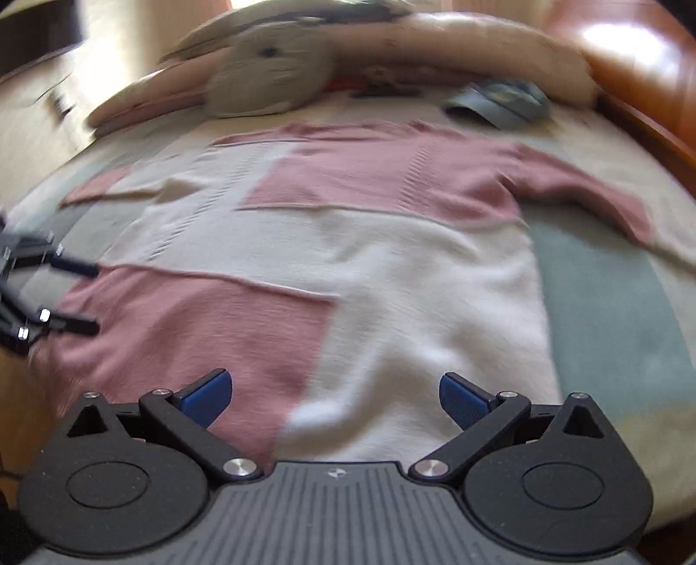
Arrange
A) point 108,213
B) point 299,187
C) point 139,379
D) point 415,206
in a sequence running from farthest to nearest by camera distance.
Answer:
point 108,213 > point 299,187 > point 415,206 > point 139,379

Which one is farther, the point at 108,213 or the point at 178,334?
the point at 108,213

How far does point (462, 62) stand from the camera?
0.661 m

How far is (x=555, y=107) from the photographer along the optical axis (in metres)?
0.607

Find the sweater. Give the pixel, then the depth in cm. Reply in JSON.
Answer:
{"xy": [348, 243], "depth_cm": 25.3}

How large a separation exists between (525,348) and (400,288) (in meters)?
0.090

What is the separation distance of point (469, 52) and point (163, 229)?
2.635 feet

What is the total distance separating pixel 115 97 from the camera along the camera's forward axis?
3.029 ft

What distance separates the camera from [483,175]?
0.299m

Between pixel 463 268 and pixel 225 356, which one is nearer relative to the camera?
pixel 225 356

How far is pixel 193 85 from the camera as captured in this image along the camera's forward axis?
2.804ft

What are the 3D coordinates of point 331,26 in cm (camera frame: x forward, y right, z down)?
(68.2, -3.6, -70.1)

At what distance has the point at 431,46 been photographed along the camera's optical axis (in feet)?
2.125

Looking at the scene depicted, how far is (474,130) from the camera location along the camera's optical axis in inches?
17.98

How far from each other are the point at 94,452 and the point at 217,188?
375 millimetres

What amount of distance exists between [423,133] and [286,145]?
0.659 feet

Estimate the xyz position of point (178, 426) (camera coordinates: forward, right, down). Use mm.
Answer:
(66, -41, 35)

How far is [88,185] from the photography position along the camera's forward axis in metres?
0.518
